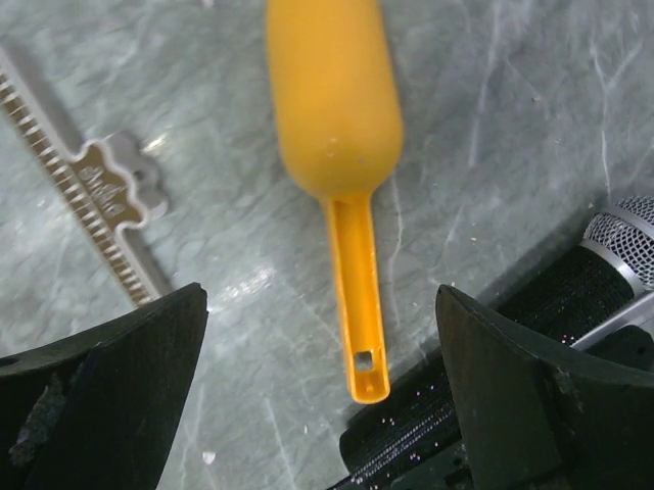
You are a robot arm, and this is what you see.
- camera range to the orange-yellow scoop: 16.9 cm
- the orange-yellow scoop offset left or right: right: 0.5 cm
